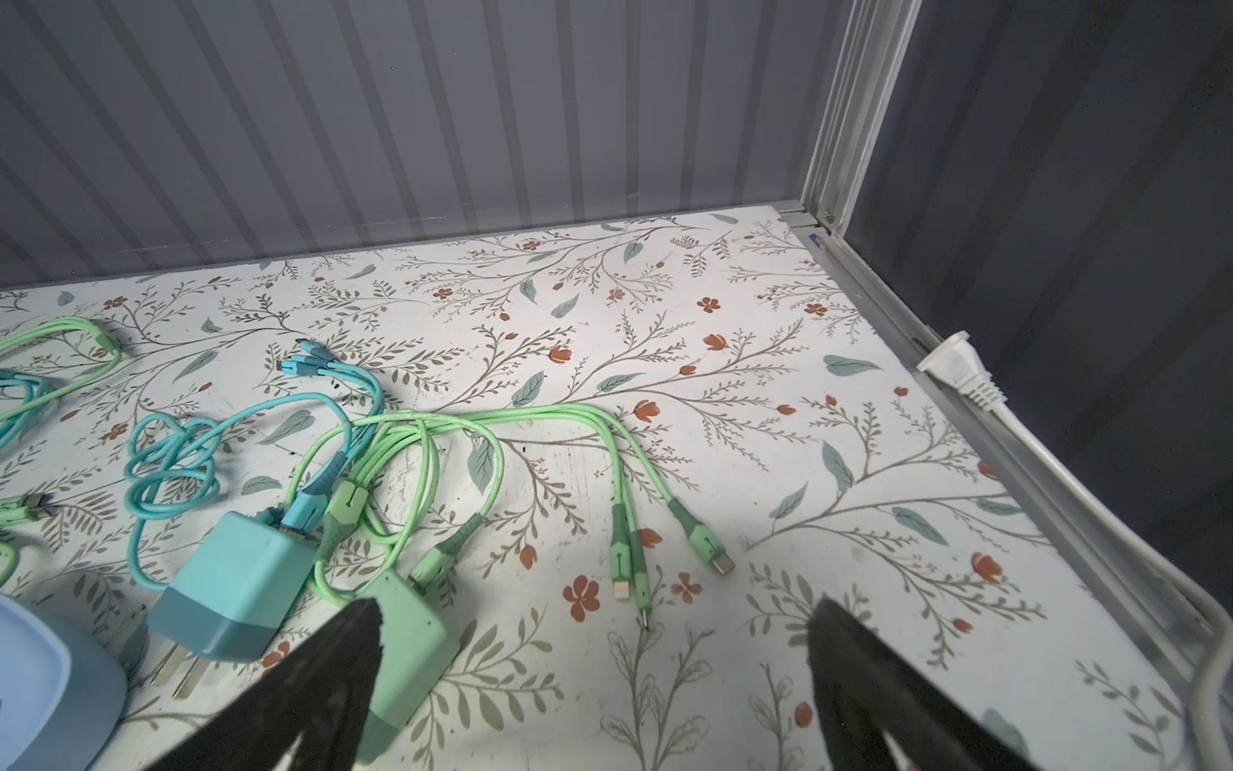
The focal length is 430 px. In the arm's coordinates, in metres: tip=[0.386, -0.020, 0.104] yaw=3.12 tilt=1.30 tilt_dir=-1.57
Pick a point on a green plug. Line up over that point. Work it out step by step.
Green plug: pixel (704, 541)
Going straight down, the gripper lands at: (604, 726)
Gap right in the image ≈ 0.047 m
Gap up in the image ≈ 0.061 m
Image right, in the arm's axes = (cos(yaw), sin(yaw)) = (cos(3.12), sin(3.12)) = (-1.000, 0.022)
Image up, in the arm's axes = (-sin(yaw), cos(yaw)) = (-0.022, -1.000)
Move = gap right × image right + gap up × image up = 0.047 × (-1.000, 0.022) + 0.061 × (-0.022, -1.000) = (-0.048, -0.060) m
New position = tip + move = (0.386, -0.020) + (-0.048, -0.060) = (0.338, -0.080) m
Distance to move = √((-0.048)² + (-0.060)²) = 0.077 m
Lined up already (within 0.02 m)? 0.077 ≥ 0.02, so no
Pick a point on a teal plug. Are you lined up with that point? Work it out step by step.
Teal plug: pixel (220, 611)
Going straight down, the gripper lands at: (604, 726)
Gap right in the image ≈ -0.149 m
Gap up in the image ≈ 0.031 m
Image right, in the arm's axes = (cos(yaw), sin(yaw)) = (cos(3.12), sin(3.12)) = (-1.000, 0.022)
Image up, in the arm's axes = (-sin(yaw), cos(yaw)) = (-0.022, -1.000)
Move = gap right × image right + gap up × image up = -0.149 × (-1.000, 0.022) + 0.031 × (-0.022, -1.000) = (0.148, -0.034) m
New position = tip + move = (0.386, -0.020) + (0.148, -0.034) = (0.534, -0.054) m
Distance to move = √(0.148² + (-0.034)²) = 0.152 m
Lined up (within 0.02 m)? 0.152 ≥ 0.02, so no
